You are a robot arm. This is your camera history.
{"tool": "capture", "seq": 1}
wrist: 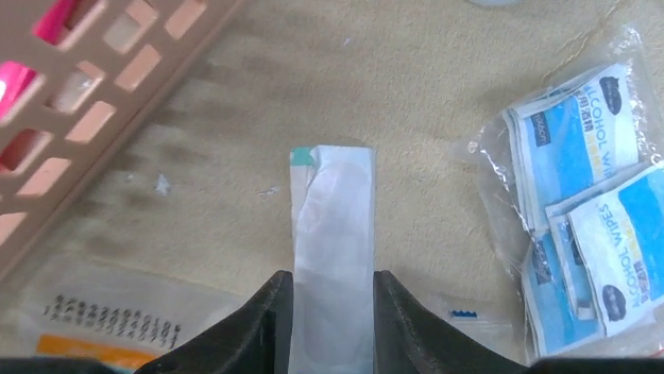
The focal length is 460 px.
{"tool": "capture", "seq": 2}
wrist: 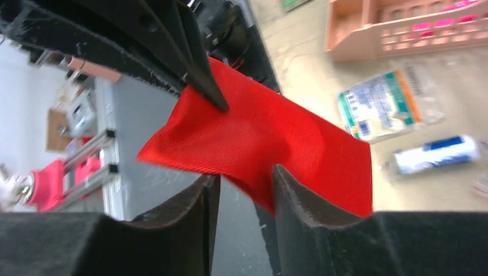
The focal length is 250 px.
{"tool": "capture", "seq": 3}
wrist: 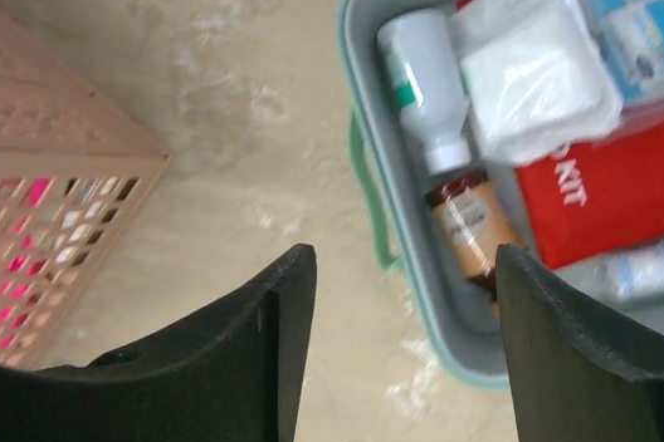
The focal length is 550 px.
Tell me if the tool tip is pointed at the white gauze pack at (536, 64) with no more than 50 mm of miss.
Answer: No.
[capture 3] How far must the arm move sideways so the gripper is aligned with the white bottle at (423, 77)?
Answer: Right by 9 mm.
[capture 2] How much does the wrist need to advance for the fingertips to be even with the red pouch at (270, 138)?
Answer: 31 mm.
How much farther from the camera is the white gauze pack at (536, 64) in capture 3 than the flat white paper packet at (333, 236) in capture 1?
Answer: 165 mm.
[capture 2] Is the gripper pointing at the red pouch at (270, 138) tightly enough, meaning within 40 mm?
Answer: Yes.
